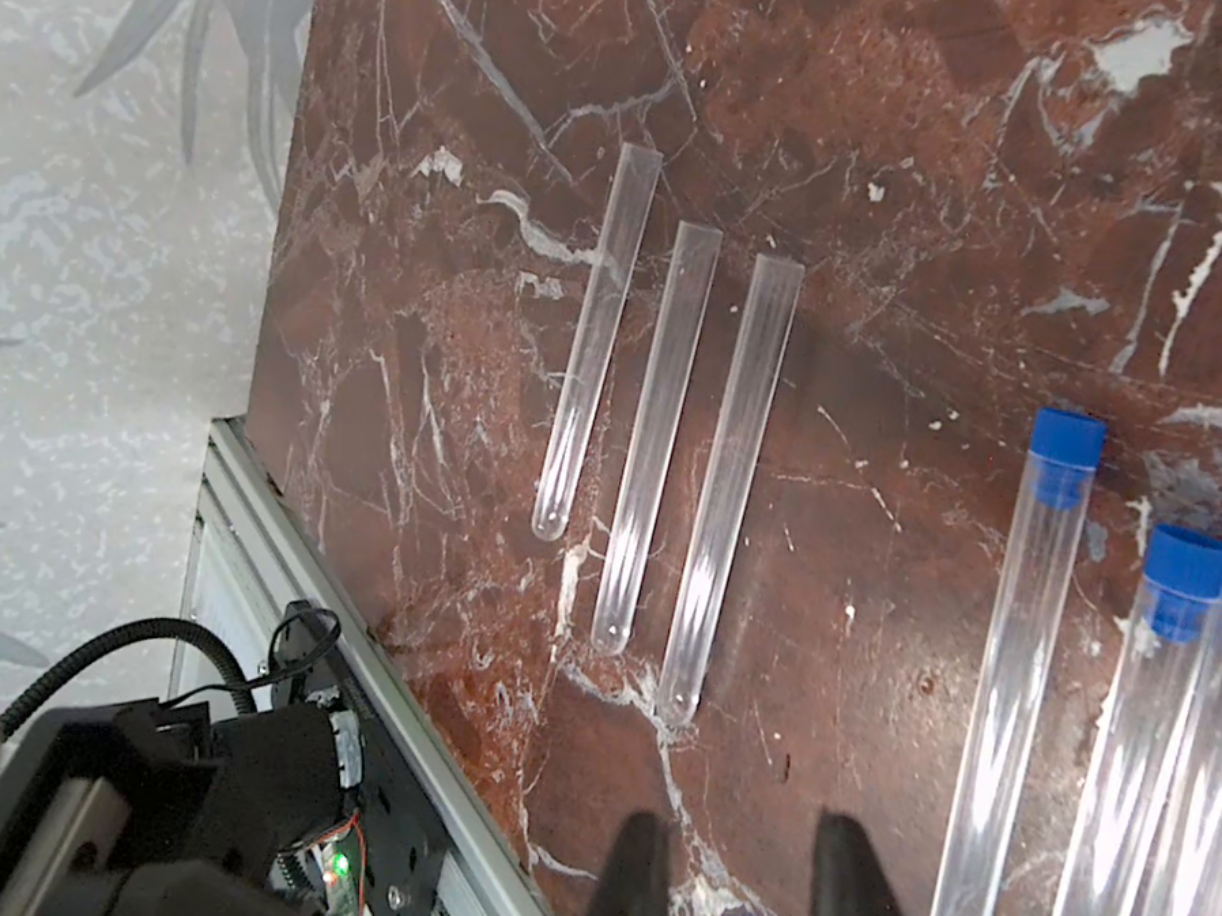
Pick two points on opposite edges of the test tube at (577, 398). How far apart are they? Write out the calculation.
Actual span: about 15.0 cm
Edge pixels: (541, 538), (643, 148)
Span in pixels = sqrt((643 - 541)^2 + (538 - 148)^2) = 403 px
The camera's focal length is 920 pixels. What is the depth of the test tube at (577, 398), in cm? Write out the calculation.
Depth = focal length * actual span / span in pixels = 920 * 15.0 / 403 = 34.2 cm
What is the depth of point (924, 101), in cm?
25.7
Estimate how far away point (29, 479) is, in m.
0.634
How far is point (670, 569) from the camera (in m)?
0.323
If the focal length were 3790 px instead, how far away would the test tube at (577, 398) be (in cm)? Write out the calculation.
Depth = focal length * actual span / span in pixels = 3790 * 15.0 / 403 = 141.1 cm
